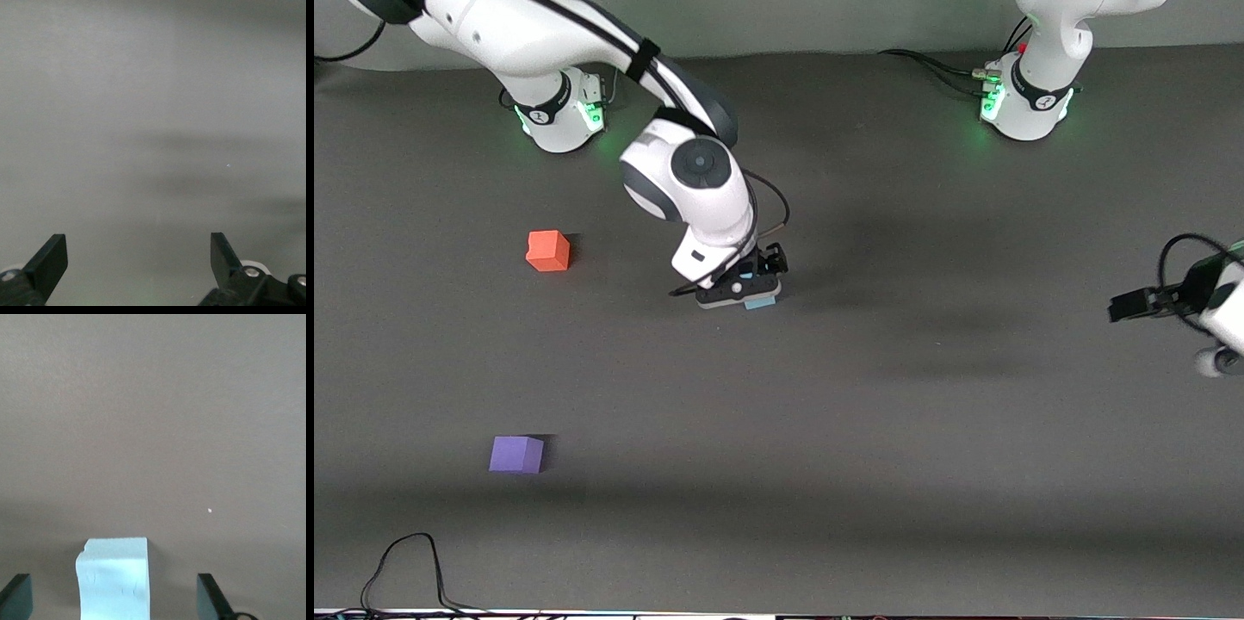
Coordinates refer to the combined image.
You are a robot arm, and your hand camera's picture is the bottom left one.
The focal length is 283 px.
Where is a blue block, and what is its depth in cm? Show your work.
Position in the image: (114, 585)
Edge pixels: (78, 586), (149, 584)
Size in the image = √((149 − 78)² + (586 − 584)²) = 71 px
True size ≈ 5.8 cm
Distance = focal length × true size ÷ size in the image = 283 × 5.8 ÷ 71 = 23.1 cm
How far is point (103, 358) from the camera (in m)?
0.269
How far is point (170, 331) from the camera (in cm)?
26.4
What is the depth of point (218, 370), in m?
0.266
